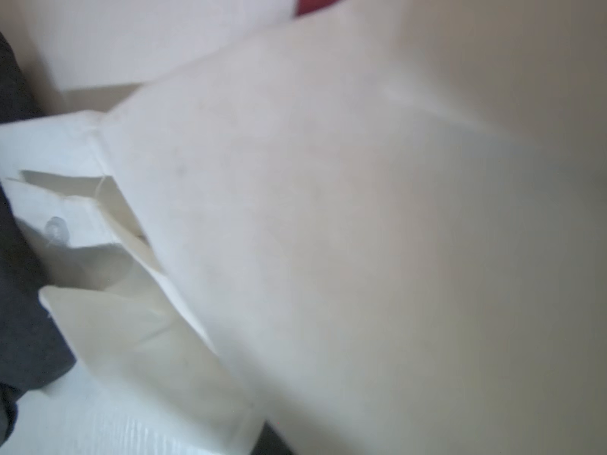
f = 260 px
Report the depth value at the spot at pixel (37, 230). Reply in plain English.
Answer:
About 12.6 cm from the camera.
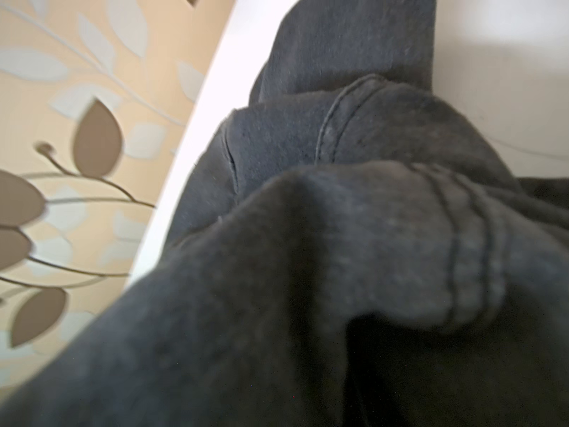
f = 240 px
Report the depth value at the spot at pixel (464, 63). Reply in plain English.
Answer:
About 10.2 cm from the camera.
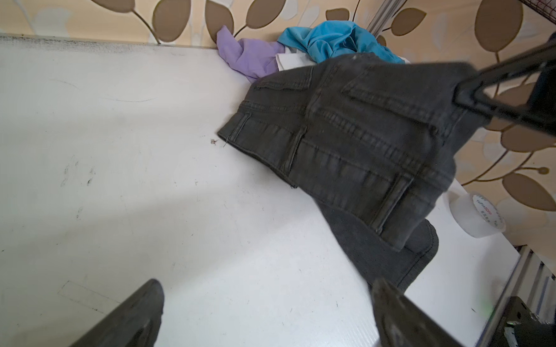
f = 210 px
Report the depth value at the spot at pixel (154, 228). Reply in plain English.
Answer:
About 25.8 cm from the camera.
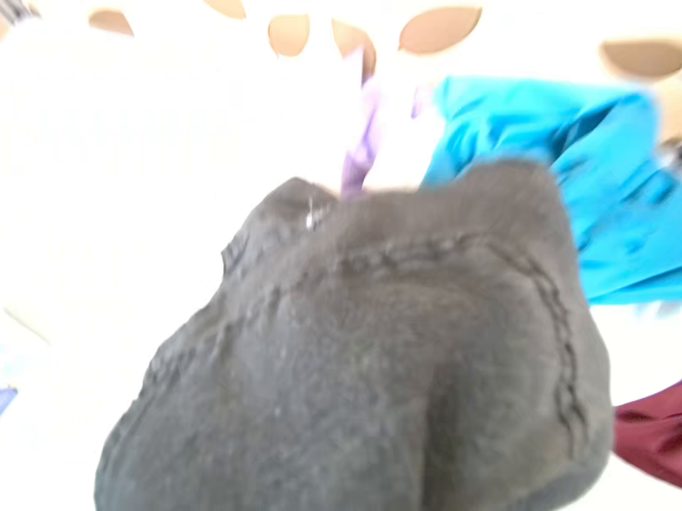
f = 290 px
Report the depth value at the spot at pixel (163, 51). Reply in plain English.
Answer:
About 46.9 cm from the camera.
